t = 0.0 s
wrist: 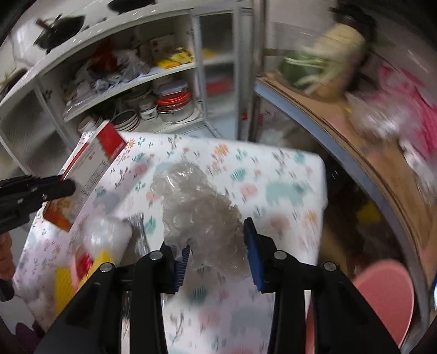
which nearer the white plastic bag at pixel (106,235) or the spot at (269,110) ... The white plastic bag at pixel (106,235)
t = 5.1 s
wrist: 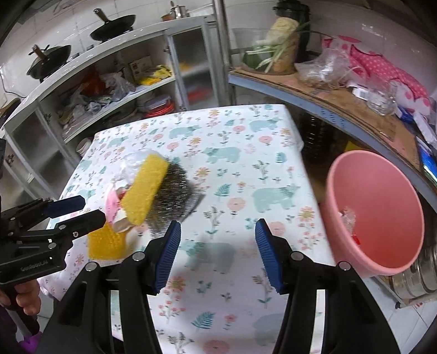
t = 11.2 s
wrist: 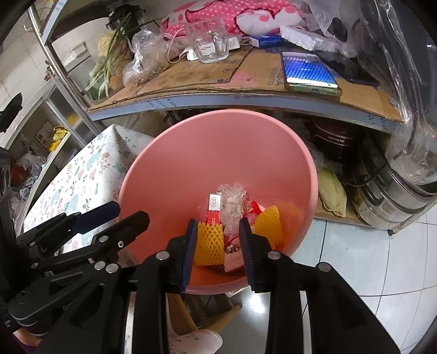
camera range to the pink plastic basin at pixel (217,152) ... 272mm
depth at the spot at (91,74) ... 336mm
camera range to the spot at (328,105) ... 184mm
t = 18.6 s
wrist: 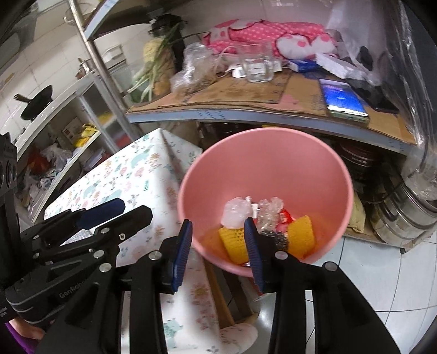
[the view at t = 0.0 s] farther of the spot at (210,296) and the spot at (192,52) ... The spot at (192,52)
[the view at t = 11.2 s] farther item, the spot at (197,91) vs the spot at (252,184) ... The spot at (252,184)
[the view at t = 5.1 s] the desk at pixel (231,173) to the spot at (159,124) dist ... 237mm
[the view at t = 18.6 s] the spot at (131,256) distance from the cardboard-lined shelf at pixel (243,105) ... 313mm
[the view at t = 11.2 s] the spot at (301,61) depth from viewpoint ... 205mm
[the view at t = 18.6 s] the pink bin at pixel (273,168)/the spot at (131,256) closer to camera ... The spot at (131,256)
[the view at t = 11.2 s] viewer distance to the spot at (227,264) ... 266mm
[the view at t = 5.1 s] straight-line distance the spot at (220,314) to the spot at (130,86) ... 1127mm
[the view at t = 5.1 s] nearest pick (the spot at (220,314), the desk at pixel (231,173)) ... The spot at (220,314)
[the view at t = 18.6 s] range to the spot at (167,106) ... 417mm
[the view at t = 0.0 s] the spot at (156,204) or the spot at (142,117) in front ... The spot at (156,204)
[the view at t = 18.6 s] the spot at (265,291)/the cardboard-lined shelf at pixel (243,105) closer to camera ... The spot at (265,291)
